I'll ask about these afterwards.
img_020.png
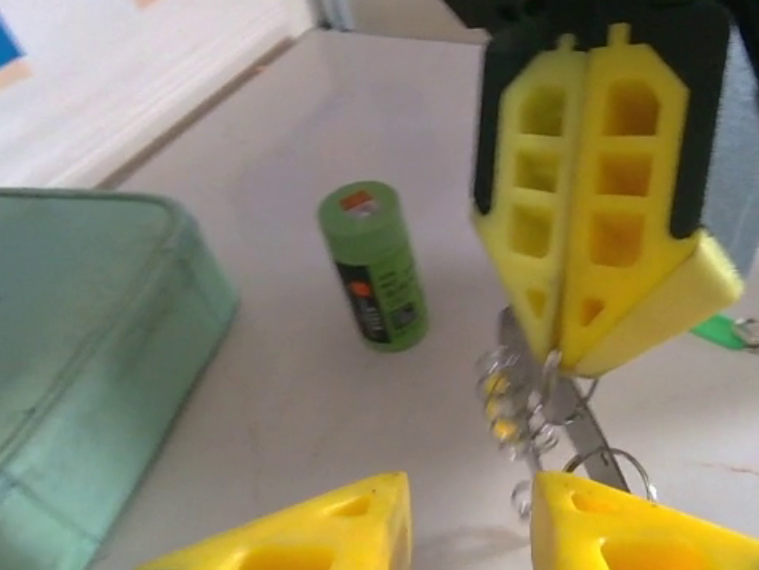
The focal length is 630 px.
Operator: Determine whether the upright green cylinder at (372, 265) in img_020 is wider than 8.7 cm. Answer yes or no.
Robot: No.
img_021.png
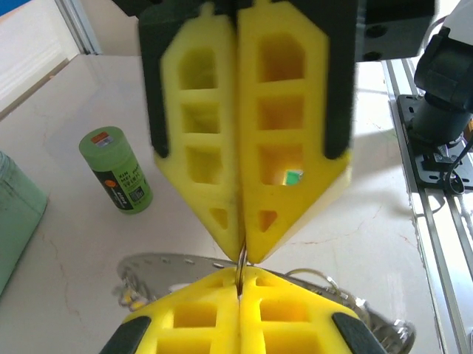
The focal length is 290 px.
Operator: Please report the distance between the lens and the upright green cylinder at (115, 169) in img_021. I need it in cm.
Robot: About 31.9 cm.
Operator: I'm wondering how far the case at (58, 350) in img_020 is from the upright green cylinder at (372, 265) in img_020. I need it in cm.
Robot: About 17.6 cm.
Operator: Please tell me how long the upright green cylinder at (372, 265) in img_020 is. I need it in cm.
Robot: About 11.3 cm.
